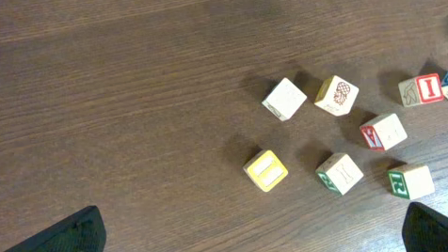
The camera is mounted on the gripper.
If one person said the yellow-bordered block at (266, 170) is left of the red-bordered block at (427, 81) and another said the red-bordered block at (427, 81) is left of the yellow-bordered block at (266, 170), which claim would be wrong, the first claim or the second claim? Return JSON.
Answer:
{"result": "the second claim"}
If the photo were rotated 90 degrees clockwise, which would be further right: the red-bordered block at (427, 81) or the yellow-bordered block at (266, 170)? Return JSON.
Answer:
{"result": "the red-bordered block"}
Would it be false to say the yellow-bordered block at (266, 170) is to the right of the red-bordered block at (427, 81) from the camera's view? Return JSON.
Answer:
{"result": "yes"}
